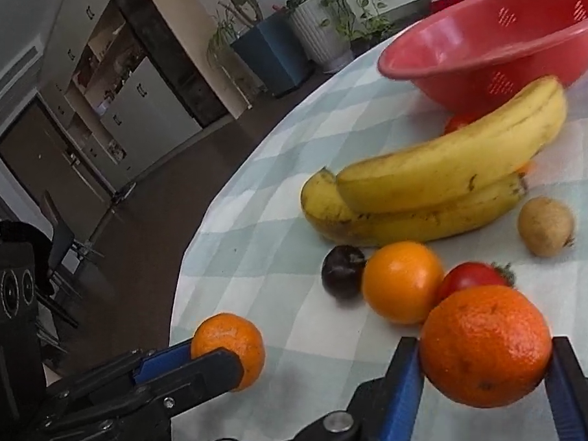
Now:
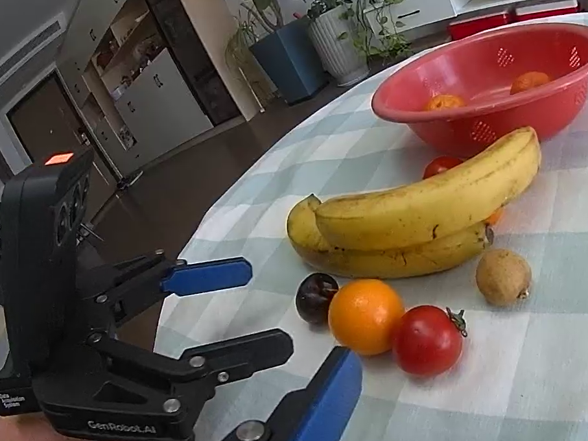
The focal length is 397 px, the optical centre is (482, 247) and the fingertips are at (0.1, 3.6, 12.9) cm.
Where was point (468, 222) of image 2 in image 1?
[506, 170]
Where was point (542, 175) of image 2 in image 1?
[567, 124]
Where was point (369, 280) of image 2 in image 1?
[403, 243]
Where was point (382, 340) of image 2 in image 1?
[425, 304]
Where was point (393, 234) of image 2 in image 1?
[426, 190]
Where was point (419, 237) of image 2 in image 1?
[455, 190]
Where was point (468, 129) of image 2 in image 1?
[485, 82]
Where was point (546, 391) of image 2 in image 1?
out of view
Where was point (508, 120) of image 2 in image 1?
[527, 70]
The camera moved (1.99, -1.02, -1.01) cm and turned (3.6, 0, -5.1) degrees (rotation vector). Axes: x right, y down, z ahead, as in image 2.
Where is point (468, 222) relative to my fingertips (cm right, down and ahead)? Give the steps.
Same point in image 1: (506, 170)
Lens distortion: small
Without the rotation = (506, 170) rotated by (-3.6, 0, 5.1) degrees = (511, 198)
Shift in x = 511 - 468 = 43 px
Pixels from centre = 511 - 482 = 29 px
Depth = (focal length · move right - pixels from centre · move ahead) / shift = (397 · 1.99 - 29 · (-1.01)) / 43 = (790.03 - (-29.29)) / 43 = 819.32 / 43 = 19.1 cm
Right of the camera = (x - centre x) · depth / focal length = (468 - 482) · 19.1 / 397 = -0.7 cm
Down from the camera = (y - centre y) · depth / focal length = (222 - 247) · 19.1 / 397 = -1.2 cm
Offset = (right, down, depth) - fingertips = (-0.7, -1.2, 19.1) - (0.1, 3.6, 12.9) = (-0.8, -4.8, 6.2) cm
Between the fingers? no
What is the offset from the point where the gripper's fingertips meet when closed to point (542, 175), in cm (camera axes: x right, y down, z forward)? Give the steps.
Same point in image 1: (567, 124)
Lens distortion: too large to triangulate
Estimated depth ≈ 25.3 cm
Right of the camera = (x - centre x) · depth / focal length = (542 - 482) · 25.3 / 397 = 3.8 cm
Down from the camera = (y - centre y) · depth / focal length = (175 - 247) · 25.3 / 397 = -4.6 cm
Offset = (right, down, depth) - fingertips = (3.8, -4.6, 25.3) - (0.1, 3.6, 12.9) = (3.7, -8.2, 12.4) cm
Between the fingers? no
